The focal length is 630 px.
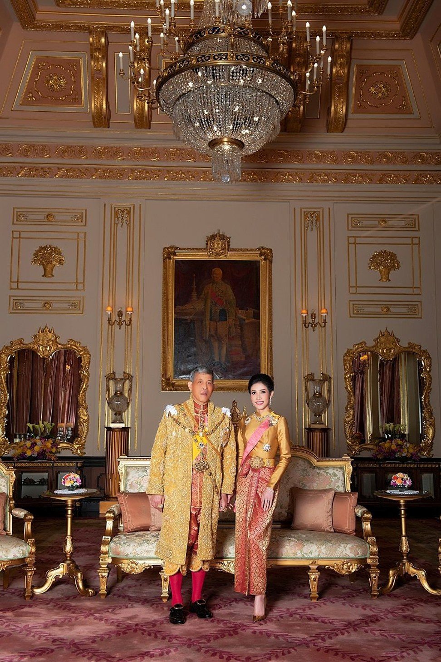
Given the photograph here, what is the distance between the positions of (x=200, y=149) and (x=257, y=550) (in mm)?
3599

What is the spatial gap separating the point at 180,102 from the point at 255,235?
177 inches

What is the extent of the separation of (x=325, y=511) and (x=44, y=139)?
736cm

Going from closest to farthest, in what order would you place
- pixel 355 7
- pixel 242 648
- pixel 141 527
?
pixel 242 648 → pixel 141 527 → pixel 355 7

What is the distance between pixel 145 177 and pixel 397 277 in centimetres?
421

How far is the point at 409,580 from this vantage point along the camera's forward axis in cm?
530

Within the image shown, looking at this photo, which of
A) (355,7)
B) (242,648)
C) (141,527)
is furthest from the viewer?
(355,7)

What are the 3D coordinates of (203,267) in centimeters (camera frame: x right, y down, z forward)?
(-25, -98, 973)

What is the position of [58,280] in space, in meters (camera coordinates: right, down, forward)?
(-2.45, -0.76, 9.61)

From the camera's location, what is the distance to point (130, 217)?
9.78 metres

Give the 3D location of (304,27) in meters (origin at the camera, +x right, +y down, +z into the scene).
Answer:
(1.18, -4.25, 8.88)

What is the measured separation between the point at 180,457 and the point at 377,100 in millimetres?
7509

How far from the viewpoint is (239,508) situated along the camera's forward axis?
4285mm

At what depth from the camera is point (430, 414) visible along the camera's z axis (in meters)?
9.49

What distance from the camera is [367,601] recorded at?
4652mm

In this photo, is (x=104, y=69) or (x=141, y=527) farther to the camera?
(x=104, y=69)

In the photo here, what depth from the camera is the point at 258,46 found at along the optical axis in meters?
5.50

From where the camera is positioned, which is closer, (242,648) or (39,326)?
(242,648)

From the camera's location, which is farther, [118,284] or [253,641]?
[118,284]

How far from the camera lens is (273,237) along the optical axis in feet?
32.3

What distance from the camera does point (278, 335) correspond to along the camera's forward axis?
960cm

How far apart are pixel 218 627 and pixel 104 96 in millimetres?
7755

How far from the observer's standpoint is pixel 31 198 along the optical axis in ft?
32.1
